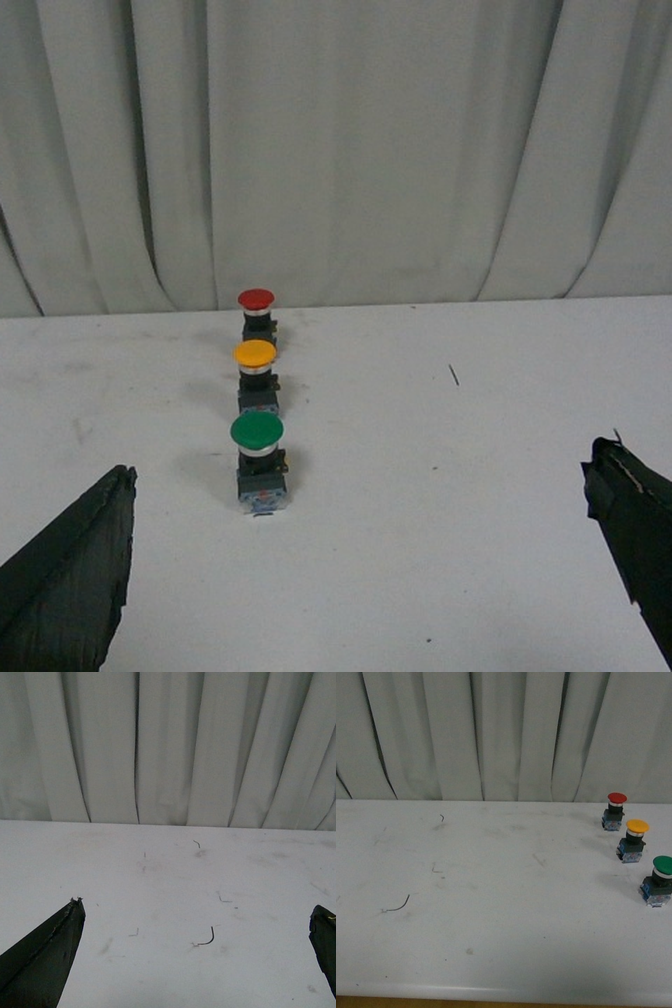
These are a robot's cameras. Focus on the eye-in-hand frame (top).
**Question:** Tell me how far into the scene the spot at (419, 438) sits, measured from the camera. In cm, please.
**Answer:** Roughly 51.2 cm from the viewpoint.

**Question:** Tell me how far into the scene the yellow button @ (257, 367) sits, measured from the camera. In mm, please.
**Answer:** The camera is 484 mm from the yellow button @ (257, 367).

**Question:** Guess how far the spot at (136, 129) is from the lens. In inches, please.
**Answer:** Its depth is about 22.7 in.

